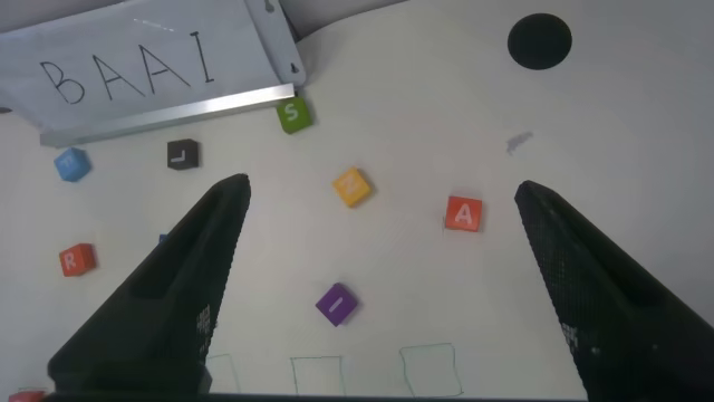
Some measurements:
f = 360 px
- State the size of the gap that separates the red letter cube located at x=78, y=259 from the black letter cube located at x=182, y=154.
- 138mm
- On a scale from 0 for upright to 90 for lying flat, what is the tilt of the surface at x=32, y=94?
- 29°
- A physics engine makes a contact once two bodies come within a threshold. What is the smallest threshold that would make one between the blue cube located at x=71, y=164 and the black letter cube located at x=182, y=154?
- 117mm
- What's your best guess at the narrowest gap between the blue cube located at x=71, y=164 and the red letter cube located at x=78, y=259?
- 80mm
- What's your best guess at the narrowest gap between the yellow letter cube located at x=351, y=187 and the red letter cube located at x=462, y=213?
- 74mm
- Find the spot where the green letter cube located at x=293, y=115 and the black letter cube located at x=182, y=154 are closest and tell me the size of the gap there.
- 102mm
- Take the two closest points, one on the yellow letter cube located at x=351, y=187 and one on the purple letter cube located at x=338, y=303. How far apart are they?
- 75mm
